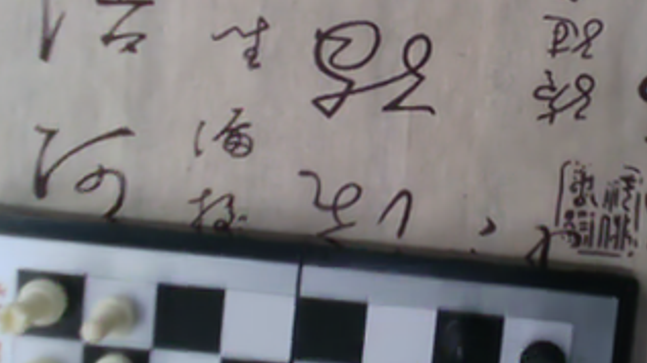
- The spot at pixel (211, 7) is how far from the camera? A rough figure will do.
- About 31 cm.
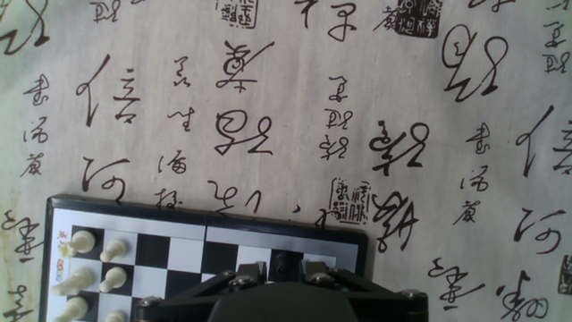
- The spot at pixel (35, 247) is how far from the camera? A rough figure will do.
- About 29 cm.
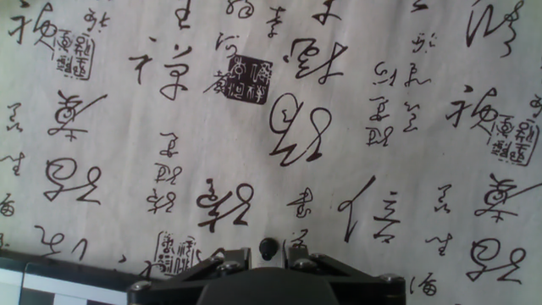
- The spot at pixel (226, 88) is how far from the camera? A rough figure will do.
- About 26 cm.
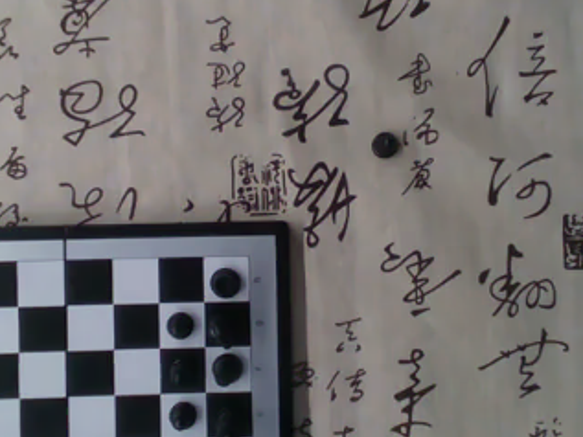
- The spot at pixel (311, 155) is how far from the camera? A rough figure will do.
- About 42 cm.
